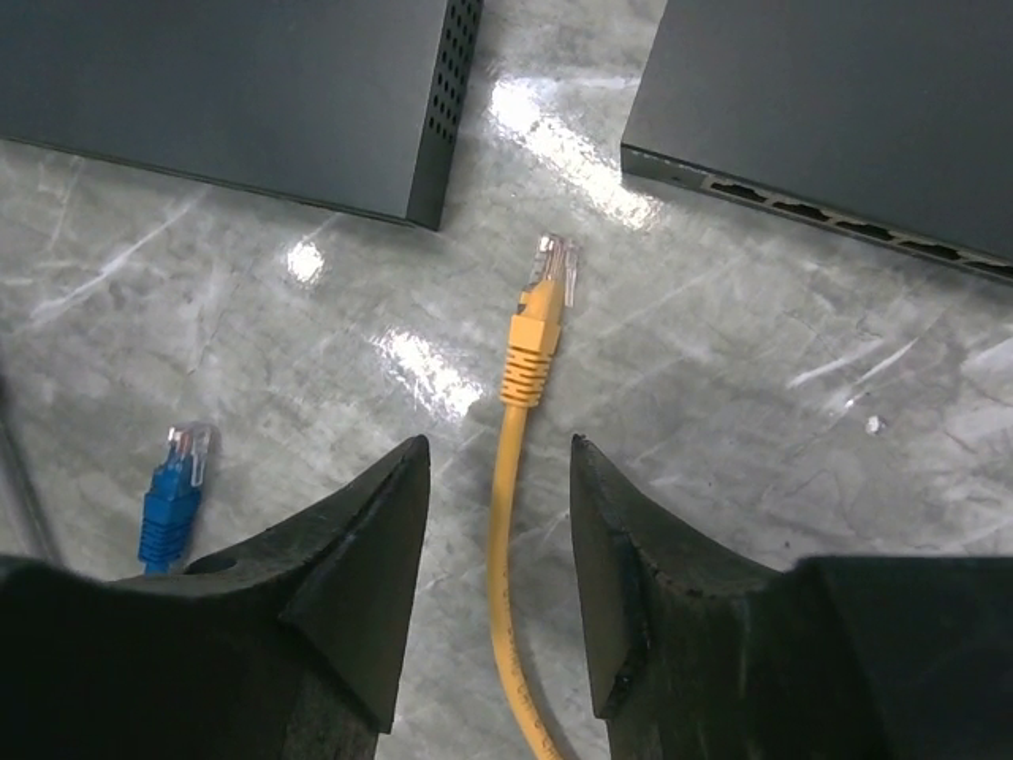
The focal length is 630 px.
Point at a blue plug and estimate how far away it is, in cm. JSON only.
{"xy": [174, 497], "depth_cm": 17.9}
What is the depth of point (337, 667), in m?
0.078
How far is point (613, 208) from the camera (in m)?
0.160
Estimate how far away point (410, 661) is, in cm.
18.4
